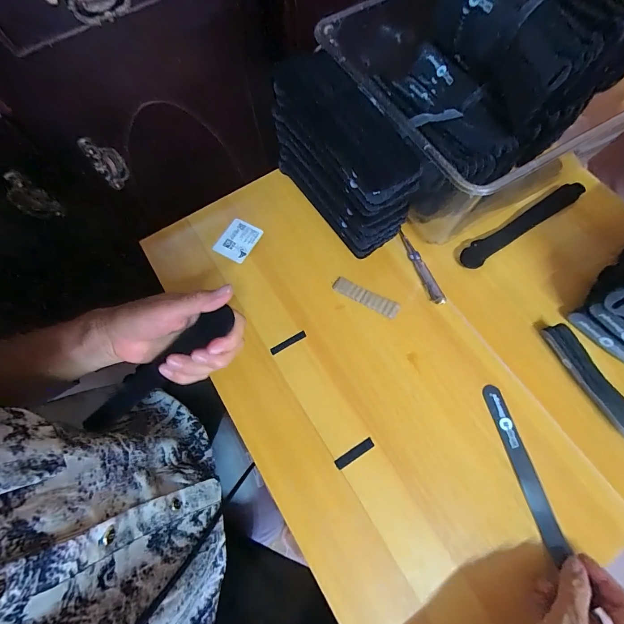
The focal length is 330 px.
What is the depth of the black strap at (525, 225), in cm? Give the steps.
Opposite edges: (460, 264), (580, 183)
Actual span ≈ 19.4 cm
Apparent span = √((580 - 460)² + (264 - 183)²) = 145 px
Depth = focal length × actual span / apparent span = 330 × 19.4 / 145 = 44.2 cm
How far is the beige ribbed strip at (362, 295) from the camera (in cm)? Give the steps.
Opposite edges: (333, 282), (397, 313)
Actual span ≈ 9.0 cm
Apparent span = √((397 - 333)² + (313 - 282)²) = 71 px
Depth = focal length × actual span / apparent span = 330 × 9.0 / 71 = 41.8 cm
